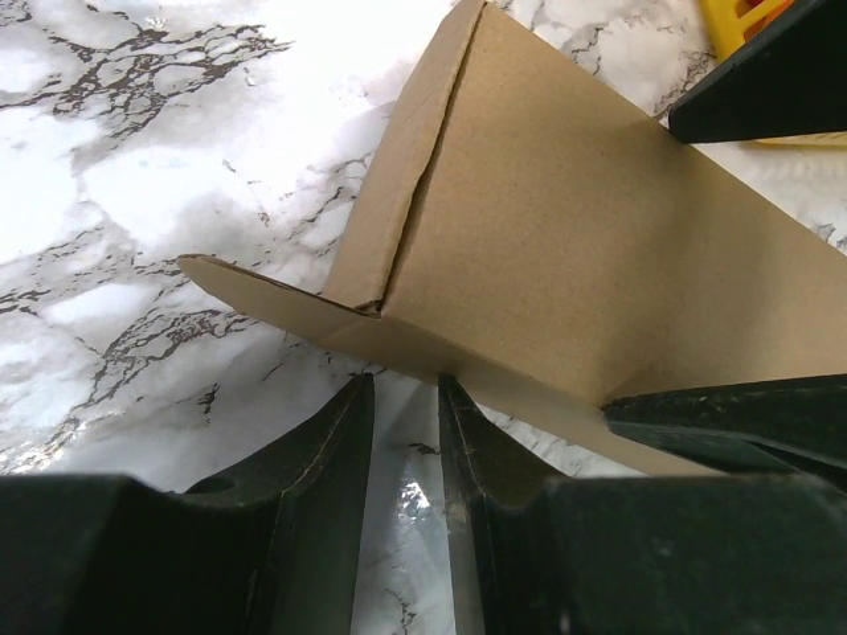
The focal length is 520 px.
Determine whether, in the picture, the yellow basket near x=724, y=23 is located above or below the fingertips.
Above.

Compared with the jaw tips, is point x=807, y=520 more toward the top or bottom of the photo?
Bottom.

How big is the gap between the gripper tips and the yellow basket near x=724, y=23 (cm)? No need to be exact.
Approx. 26cm.

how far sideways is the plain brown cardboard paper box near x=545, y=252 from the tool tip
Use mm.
Right: 35mm.

